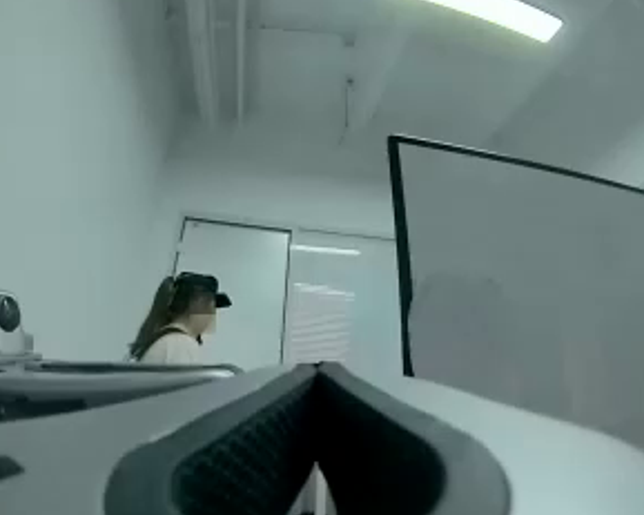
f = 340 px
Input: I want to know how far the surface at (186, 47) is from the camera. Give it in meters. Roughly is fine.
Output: 2.3 meters
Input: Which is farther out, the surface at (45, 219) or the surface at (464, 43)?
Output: The surface at (464, 43)
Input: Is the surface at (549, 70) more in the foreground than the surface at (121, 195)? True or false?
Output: False
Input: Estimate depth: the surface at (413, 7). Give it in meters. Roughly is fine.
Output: 1.9 meters
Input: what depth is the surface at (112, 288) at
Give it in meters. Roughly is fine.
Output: 2.1 meters
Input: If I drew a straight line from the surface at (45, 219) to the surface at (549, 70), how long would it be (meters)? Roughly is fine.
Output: 3.8 meters
